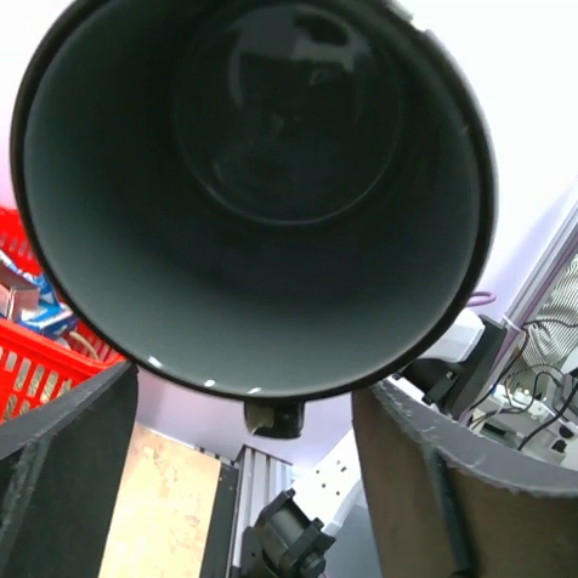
### What's the sideways correction so the jaws line up with the mug at pixel <261, 194>? Report lengths in centimetres.
0.6 cm right

### How far does the arm still need to advance before the fingertips are even with the mug at pixel <261, 194>? Report lengths in centimetres.
5.6 cm

